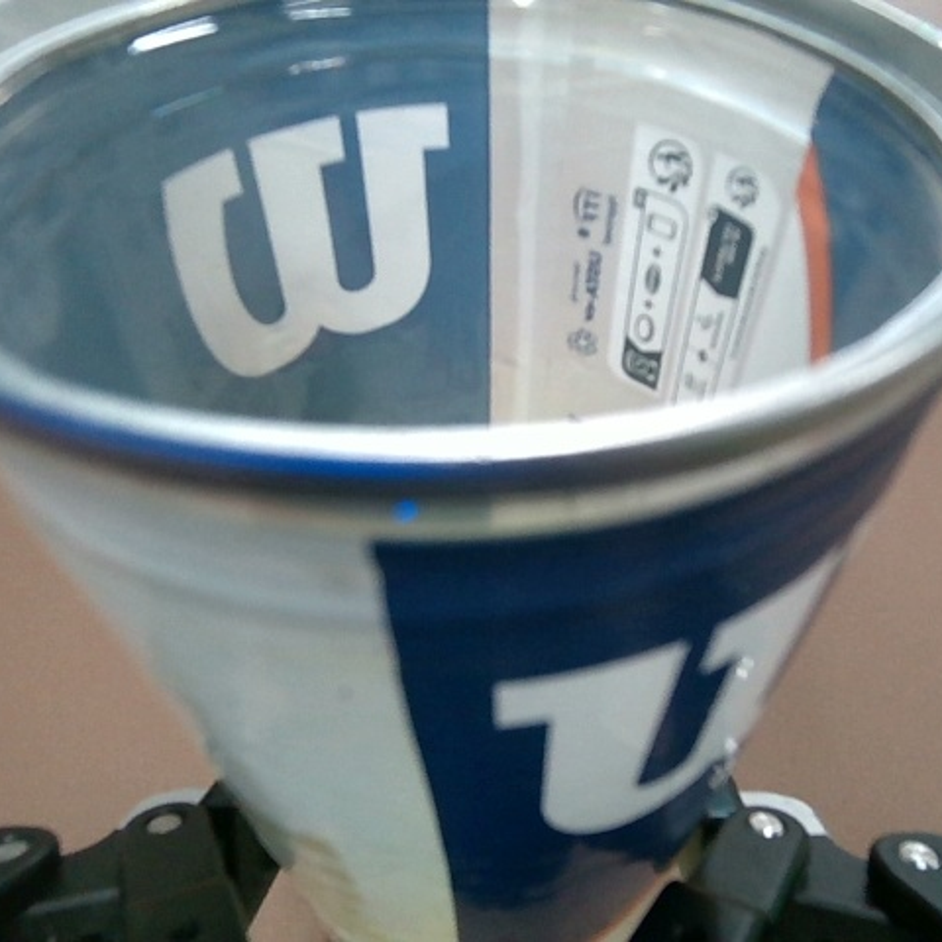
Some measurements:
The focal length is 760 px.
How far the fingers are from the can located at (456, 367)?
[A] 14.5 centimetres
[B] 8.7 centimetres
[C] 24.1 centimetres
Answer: [B]
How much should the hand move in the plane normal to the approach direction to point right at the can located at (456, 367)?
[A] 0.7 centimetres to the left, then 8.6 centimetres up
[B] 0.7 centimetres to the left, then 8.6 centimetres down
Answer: [A]
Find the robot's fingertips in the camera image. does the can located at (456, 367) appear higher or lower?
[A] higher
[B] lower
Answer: [A]
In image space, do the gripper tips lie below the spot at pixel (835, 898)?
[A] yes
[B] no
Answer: [B]
